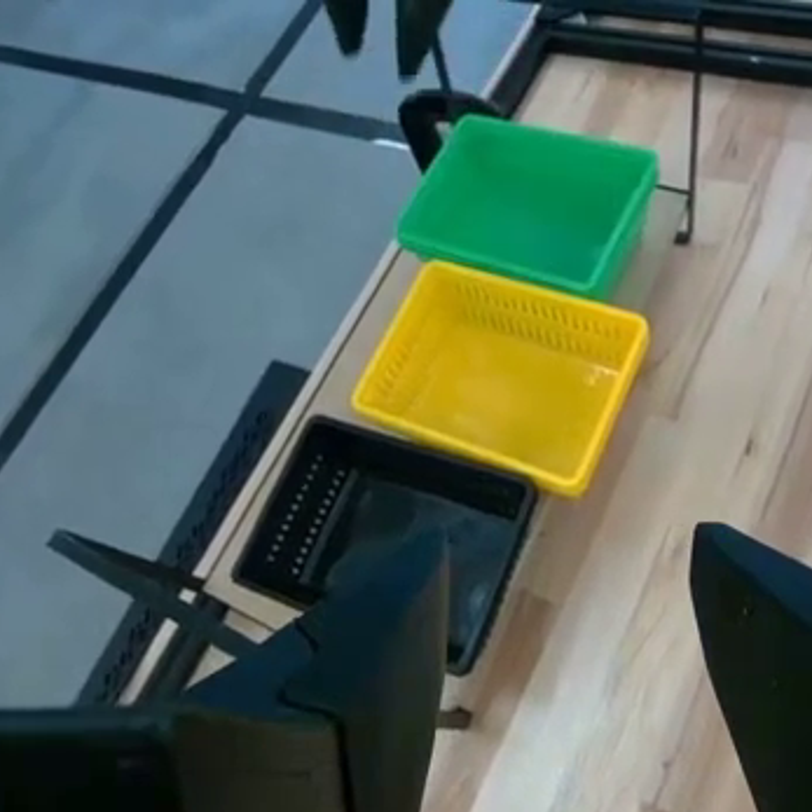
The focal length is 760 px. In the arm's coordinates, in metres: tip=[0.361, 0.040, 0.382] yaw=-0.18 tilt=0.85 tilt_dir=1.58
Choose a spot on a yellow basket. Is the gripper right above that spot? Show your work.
Yellow basket: pixel (499, 375)
Spot straight below the gripper: (662, 758)
Error right in the image ≈ -0.086 m
Error up in the image ≈ 0.245 m
Image right, in the arm's axes = (cos(yaw), sin(yaw)) = (cos(-0.18), sin(-0.18)) = (0.984, -0.179)
Image up, in the arm's axes = (-sin(yaw), cos(yaw)) = (0.179, 0.984)
Move = error right × image right + error up × image up = -0.086 × (0.984, -0.179) + 0.245 × (0.179, 0.984) = (-0.041, 0.256) m
New position = tip + move = (0.361, 0.040) + (-0.041, 0.256) = (0.320, 0.296) m
Distance to move = √((-0.041)² + 0.256²) = 0.259 m
Lined up (within 0.02 m)? 0.259 ≥ 0.02, so no
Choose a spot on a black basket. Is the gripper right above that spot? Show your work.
Black basket: pixel (368, 487)
Spot straight below the gripper: (662, 758)
Error right in the image ≈ -0.176 m
Error up in the image ≈ 0.166 m
Image right, in the arm's axes = (cos(yaw), sin(yaw)) = (cos(-0.18), sin(-0.18)) = (0.984, -0.179)
Image up, in the arm's axes = (-sin(yaw), cos(yaw)) = (0.179, 0.984)
Move = error right × image right + error up × image up = -0.176 × (0.984, -0.179) + 0.166 × (0.179, 0.984) = (-0.143, 0.195) m
New position = tip + move = (0.361, 0.040) + (-0.143, 0.195) = (0.218, 0.235) m
Distance to move = √((-0.143)² + 0.195²) = 0.242 m
Lined up (within 0.02 m)? 0.242 ≥ 0.02, so no
